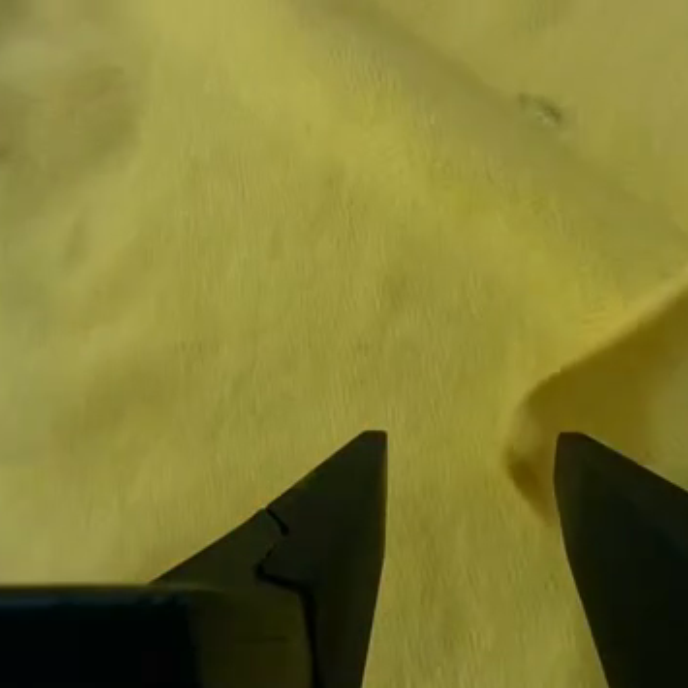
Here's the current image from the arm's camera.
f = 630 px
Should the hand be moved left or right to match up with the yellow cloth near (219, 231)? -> left
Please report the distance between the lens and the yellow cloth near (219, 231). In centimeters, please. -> about 15.0 centimetres
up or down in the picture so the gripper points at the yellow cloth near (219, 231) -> up
